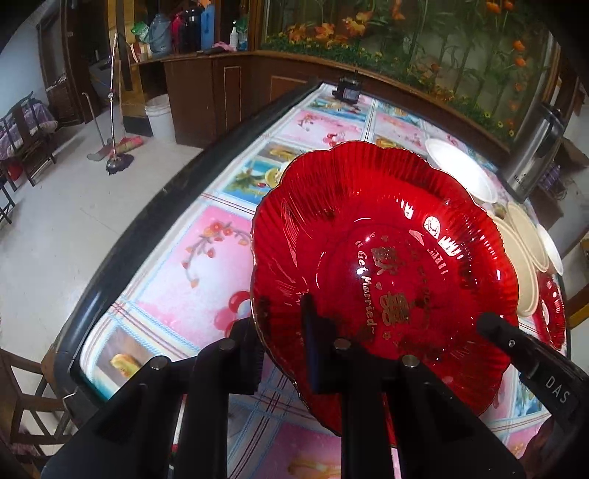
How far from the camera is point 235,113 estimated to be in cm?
131.8

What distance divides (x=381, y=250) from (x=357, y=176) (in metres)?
0.060

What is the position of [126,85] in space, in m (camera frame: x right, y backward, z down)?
(-1.356, -1.253, -1.351)

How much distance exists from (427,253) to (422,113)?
48.67 inches

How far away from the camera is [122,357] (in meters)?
0.125

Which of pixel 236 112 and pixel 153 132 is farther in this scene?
pixel 153 132

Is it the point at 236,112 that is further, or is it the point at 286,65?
the point at 236,112

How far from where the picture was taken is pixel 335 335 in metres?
0.084

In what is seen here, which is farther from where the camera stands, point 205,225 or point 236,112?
point 236,112

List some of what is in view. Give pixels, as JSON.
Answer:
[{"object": "red scalloped glass plate", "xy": [376, 265]}]

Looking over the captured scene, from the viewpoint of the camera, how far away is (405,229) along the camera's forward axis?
0.561ft

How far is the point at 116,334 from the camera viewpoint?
13.5cm

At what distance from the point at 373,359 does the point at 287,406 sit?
3.69 inches

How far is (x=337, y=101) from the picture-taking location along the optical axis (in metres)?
0.448

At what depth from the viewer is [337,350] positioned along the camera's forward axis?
7.3cm

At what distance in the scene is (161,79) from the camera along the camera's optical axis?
1.318m

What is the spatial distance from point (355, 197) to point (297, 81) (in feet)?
4.147

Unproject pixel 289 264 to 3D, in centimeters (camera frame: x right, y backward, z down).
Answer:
(0.3, -12.9, 1.3)
